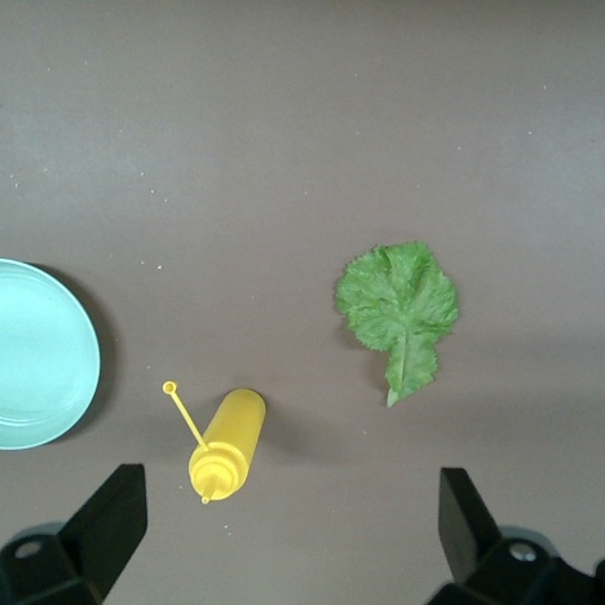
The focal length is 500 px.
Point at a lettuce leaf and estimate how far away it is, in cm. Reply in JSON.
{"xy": [394, 294], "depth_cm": 51.1}
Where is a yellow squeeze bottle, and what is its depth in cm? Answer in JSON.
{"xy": [221, 456], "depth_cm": 38.8}
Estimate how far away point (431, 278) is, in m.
0.51
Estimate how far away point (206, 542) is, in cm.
55.7
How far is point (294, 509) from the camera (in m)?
0.55
